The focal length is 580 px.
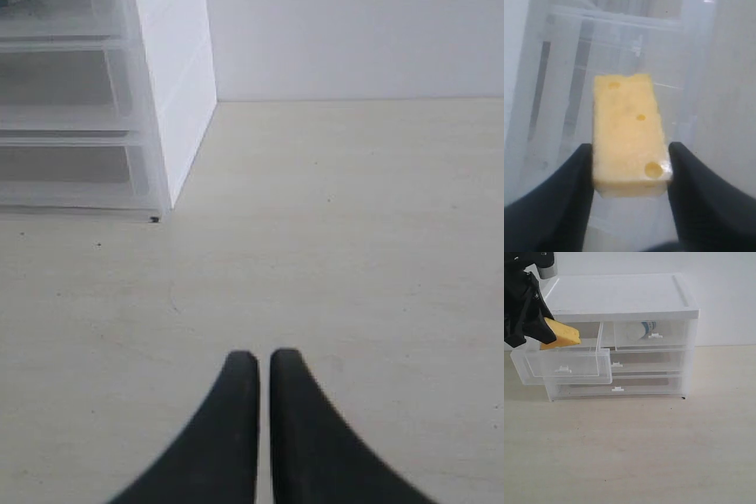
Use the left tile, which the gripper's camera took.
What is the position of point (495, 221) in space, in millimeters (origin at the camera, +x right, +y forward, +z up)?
(190, 449, 24)

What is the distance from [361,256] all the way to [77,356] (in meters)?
0.206

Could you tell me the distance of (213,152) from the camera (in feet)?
1.888

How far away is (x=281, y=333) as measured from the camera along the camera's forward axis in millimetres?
369

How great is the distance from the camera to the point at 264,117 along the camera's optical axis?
0.631m

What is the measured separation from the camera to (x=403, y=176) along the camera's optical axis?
512 millimetres

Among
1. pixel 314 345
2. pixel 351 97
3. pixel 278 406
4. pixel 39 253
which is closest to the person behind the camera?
pixel 278 406

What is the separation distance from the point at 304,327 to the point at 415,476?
0.115 meters

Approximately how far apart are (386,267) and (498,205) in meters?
0.127

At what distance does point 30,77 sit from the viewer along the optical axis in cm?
43.6

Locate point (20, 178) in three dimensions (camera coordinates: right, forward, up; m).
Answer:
(-0.193, 0.490, 0.062)

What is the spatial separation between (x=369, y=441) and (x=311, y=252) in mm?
165

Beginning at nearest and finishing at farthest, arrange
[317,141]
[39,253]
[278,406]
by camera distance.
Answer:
[278,406] < [39,253] < [317,141]

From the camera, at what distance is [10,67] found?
16.99 inches

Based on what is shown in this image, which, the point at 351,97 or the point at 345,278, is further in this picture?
the point at 351,97

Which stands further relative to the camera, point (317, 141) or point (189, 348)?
point (317, 141)

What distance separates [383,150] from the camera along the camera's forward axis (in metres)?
0.556

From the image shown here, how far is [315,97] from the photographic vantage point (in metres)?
0.658

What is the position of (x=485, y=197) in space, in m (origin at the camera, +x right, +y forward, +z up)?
(0.194, 0.475, 0.045)

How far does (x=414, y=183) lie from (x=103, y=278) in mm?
273

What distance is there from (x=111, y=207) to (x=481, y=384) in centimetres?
31.8

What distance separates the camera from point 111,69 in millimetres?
420

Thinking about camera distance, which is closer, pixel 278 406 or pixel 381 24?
pixel 278 406
